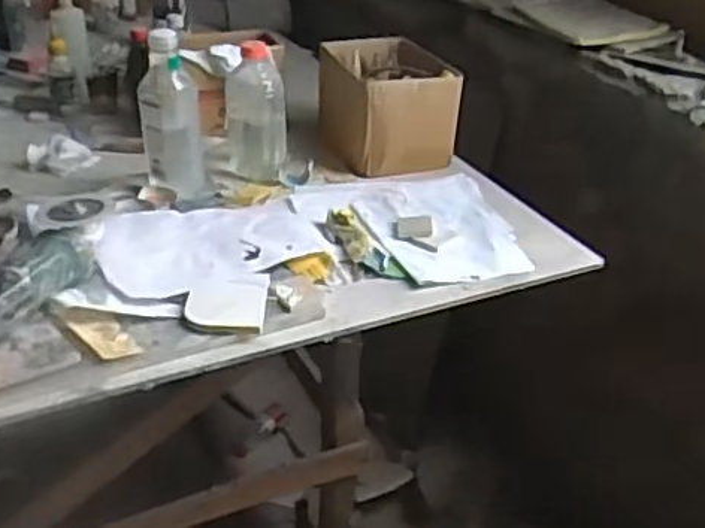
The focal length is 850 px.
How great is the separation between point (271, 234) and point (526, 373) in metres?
0.790

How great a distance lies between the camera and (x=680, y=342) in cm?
140.0

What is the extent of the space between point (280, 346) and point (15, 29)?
3.945 feet

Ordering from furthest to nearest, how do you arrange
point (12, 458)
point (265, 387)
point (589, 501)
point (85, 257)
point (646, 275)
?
point (265, 387) > point (589, 501) > point (646, 275) > point (12, 458) > point (85, 257)

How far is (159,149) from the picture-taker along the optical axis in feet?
4.088

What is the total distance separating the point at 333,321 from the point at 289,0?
1.225 metres

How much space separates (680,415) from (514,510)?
479 mm

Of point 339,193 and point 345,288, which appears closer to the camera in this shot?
point 345,288

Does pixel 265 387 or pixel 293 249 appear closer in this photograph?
pixel 293 249

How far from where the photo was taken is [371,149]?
135.0 centimetres

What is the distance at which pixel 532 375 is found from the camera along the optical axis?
171.9 centimetres

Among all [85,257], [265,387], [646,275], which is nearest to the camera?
[85,257]

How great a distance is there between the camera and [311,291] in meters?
1.053

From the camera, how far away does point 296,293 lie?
1.054m

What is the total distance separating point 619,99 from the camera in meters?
1.375

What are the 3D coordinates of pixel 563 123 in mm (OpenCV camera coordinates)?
(381, -254, 1520)

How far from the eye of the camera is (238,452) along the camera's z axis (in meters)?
1.919

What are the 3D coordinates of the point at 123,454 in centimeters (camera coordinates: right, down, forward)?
(-37.4, 31.1, 139.2)

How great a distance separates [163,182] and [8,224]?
0.230 meters

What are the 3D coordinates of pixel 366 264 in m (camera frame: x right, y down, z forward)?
(0.019, 0.001, 1.137)

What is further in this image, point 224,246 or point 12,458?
point 12,458

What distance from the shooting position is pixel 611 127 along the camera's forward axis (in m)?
1.410

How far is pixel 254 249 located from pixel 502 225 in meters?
0.371
